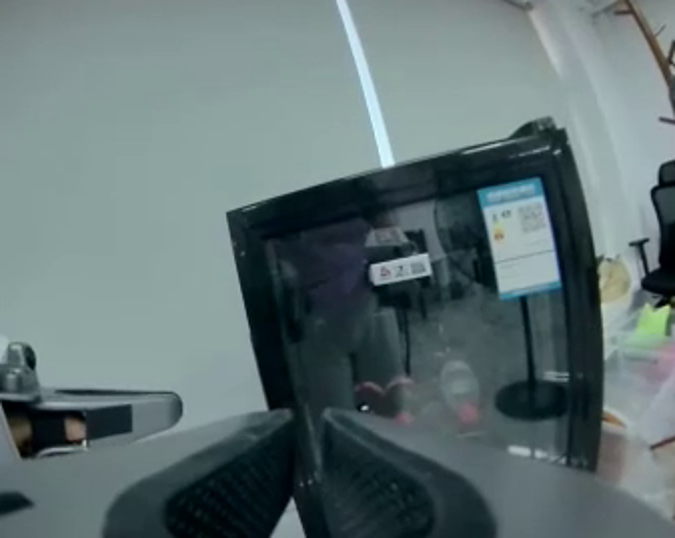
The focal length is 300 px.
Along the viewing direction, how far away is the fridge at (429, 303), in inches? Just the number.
11.9
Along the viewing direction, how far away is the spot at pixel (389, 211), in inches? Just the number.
11.7
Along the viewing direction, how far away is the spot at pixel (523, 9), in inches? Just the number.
66.4
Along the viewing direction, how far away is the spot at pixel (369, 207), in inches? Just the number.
11.8
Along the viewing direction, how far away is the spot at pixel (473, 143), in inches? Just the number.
52.8
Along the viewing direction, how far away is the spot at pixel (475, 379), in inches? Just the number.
11.8
